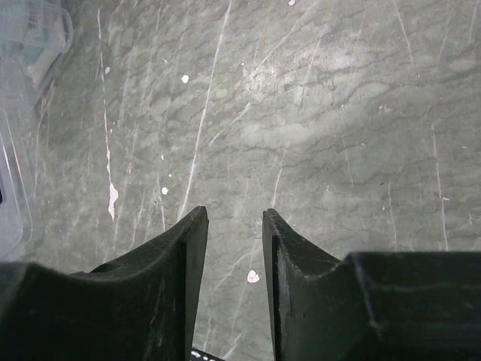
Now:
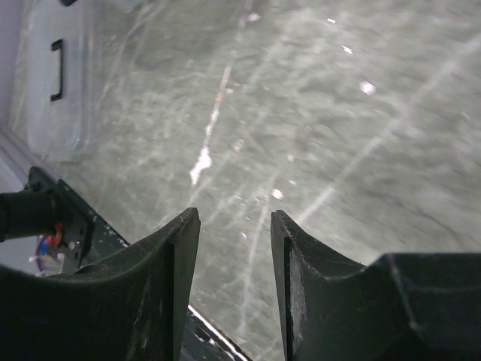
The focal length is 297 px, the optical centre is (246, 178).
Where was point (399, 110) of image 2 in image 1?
[207, 82]
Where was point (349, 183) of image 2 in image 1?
[201, 153]
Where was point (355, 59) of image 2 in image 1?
[172, 64]
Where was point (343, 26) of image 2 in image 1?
[157, 46]
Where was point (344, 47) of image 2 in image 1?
[163, 59]
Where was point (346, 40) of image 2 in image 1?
[162, 54]
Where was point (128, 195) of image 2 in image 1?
[75, 258]
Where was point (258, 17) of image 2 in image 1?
[109, 68]
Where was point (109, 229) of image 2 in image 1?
hidden
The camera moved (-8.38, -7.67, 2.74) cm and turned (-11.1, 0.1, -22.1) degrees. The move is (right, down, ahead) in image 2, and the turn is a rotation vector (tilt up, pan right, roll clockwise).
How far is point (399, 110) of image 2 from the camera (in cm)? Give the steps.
Same point in image 1: (207, 82)
Lens distortion: small
With the camera's turn undone = (207, 82) rotated by (11.1, -0.1, 22.1) degrees = (257, 6)
Parallax in x = 257 - 399 = -142 px
Pixels from centre = 257 - 246 = 11 px
Depth = (focal length × move right - pixels from centre × move ahead) / parallax = (297 × (-8.38) - 11 × 2.74) / (-142) = (-2488.86 - 30.14) / (-142) = -2519 / (-142) = 17.7 cm
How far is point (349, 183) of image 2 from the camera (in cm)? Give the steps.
Same point in image 1: (201, 153)
Lens distortion: small
With the camera's turn undone = (201, 153) rotated by (11.1, -0.1, 22.1) degrees = (223, 79)
Parallax in x = 223 - 349 = -126 px
Pixels from centre = 223 - 246 = -23 px
Depth = (focal length × move right - pixels from centre × move ahead) / parallax = (297 × (-8.38) - (-23) × 2.74) / (-126) = (-2488.86 - (-63.02)) / (-126) = -2425.84 / (-126) = 19.3 cm
